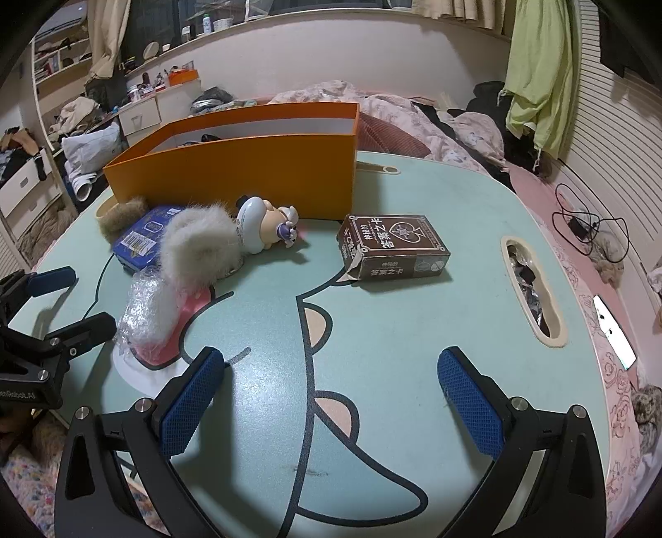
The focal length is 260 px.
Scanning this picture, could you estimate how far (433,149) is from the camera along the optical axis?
451 millimetres

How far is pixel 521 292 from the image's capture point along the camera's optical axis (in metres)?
0.135

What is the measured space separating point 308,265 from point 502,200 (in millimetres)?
220

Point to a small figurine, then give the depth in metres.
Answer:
(265,226), 0.142 metres

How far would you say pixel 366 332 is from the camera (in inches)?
4.77

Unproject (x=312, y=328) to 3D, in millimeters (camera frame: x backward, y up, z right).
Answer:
(-123, -26, -8)

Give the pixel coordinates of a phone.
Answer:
[615,331]

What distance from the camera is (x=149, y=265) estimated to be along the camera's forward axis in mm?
130

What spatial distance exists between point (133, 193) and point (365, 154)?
253 mm

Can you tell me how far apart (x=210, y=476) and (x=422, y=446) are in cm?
8.8

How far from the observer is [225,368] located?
10.8cm

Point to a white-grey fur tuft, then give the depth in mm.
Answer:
(199,250), 125 mm

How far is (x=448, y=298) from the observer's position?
0.134m

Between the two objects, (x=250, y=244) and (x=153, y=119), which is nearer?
(x=250, y=244)

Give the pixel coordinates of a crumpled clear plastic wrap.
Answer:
[143,315]

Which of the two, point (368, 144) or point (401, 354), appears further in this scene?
point (368, 144)

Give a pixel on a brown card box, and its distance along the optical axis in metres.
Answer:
(393, 246), 0.132 metres

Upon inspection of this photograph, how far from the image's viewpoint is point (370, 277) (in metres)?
0.139

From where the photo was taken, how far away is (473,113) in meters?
0.704

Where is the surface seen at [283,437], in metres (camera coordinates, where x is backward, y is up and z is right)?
(-0.088, -0.065, -0.018)

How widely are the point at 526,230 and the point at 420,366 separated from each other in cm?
18.2

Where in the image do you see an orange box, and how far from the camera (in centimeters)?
(248, 166), 15.2 centimeters

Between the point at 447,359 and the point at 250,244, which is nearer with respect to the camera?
the point at 447,359
